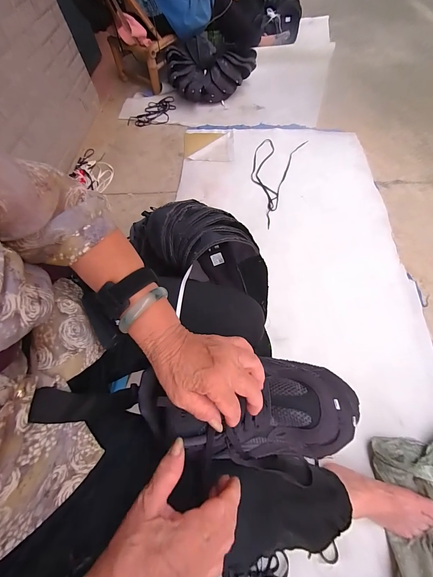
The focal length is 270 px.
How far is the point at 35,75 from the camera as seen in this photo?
34.63 inches

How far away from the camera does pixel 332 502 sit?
0.506m

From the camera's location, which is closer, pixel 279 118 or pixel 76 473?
pixel 76 473

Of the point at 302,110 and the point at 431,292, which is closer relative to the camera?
the point at 431,292

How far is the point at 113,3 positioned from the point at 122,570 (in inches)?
68.12

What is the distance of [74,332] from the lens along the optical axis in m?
0.326

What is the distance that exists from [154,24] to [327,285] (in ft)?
4.911

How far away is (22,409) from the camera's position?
0.798 feet

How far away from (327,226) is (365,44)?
1.318 metres

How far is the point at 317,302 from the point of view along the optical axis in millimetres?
833

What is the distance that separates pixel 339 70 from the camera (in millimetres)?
1211

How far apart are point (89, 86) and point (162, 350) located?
1519 mm

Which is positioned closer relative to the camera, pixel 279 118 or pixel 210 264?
pixel 210 264

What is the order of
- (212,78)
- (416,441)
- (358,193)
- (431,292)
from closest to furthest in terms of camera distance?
(416,441)
(431,292)
(358,193)
(212,78)

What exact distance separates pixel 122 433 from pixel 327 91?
153.5cm

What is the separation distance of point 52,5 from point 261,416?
153.2cm

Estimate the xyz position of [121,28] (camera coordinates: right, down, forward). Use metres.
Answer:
(-0.474, -1.298, 1.078)

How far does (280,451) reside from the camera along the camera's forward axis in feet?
1.290

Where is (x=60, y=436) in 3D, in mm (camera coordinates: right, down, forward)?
(-166, 149, 302)

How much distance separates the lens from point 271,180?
40.55 inches

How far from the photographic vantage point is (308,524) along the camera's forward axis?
0.437 metres

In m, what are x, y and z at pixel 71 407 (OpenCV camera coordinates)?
(-0.156, 0.120, 0.301)

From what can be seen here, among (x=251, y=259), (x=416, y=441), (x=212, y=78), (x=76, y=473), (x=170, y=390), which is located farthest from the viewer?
(x=212, y=78)
